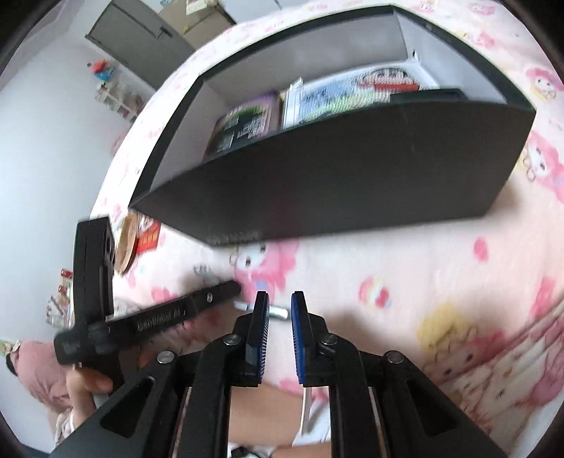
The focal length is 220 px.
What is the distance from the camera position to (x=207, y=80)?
21.7 cm

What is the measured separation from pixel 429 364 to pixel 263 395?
12.5cm

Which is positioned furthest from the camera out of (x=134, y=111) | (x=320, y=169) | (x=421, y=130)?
(x=134, y=111)

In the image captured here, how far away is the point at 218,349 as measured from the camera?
2.72 inches

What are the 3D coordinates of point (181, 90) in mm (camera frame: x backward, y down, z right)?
(-576, -531, -345)

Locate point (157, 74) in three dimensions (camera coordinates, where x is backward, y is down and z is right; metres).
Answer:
(-1.767, -2.048, -1.504)

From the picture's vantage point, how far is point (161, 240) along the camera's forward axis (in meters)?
0.276

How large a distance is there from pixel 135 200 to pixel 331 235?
14.9 cm

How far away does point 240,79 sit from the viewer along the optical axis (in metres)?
0.229

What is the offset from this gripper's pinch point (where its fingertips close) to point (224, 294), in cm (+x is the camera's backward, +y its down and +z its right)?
(-3.1, 0.5, -4.4)

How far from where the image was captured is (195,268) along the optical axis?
21.9 centimetres

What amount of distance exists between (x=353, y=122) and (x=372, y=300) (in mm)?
108

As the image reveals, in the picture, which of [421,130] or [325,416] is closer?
[421,130]

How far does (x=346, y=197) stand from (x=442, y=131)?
2.44 inches

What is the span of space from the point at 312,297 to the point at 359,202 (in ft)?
0.243

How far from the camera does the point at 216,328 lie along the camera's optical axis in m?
0.178

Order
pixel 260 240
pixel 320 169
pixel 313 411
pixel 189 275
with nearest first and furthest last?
pixel 320 169 → pixel 313 411 → pixel 260 240 → pixel 189 275

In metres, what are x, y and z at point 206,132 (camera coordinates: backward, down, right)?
(-0.216, -0.123, -0.083)

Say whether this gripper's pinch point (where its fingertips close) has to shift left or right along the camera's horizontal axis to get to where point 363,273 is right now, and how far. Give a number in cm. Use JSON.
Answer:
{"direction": "right", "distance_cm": 5.6}

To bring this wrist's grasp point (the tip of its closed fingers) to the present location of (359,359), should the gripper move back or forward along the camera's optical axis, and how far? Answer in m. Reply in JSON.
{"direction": "back", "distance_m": 0.063}

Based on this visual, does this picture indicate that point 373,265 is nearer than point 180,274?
Yes

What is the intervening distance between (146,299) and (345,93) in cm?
34.8

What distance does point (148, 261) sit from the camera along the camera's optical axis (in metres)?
0.281

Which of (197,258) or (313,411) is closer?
(313,411)

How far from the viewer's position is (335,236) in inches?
6.11

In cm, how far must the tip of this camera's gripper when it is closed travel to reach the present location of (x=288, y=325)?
3.5

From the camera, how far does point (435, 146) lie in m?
0.066
